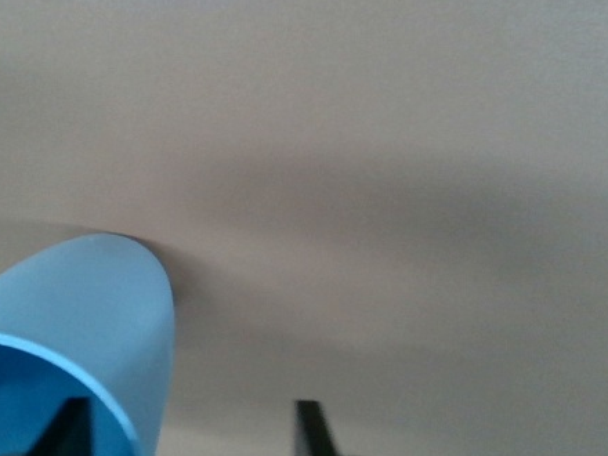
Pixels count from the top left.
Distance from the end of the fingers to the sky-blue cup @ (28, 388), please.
About 0.071 m
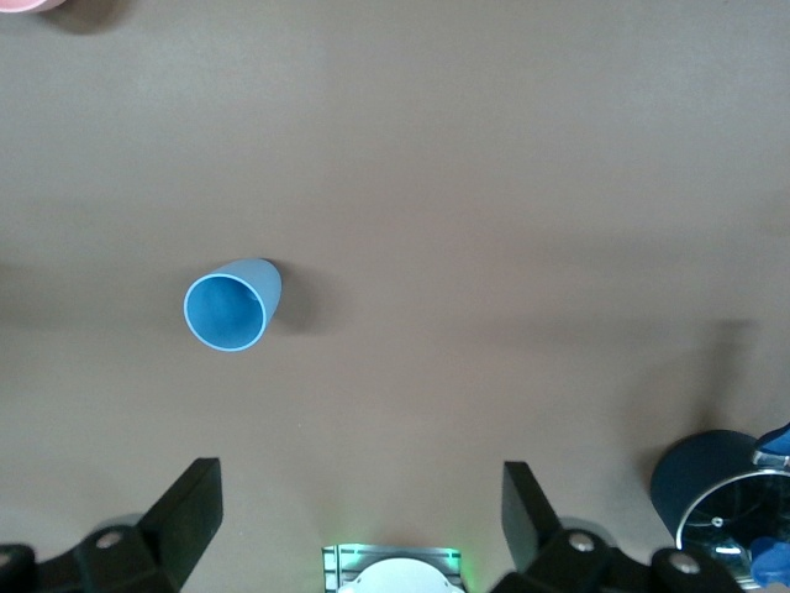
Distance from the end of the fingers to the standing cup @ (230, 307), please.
About 0.391 m
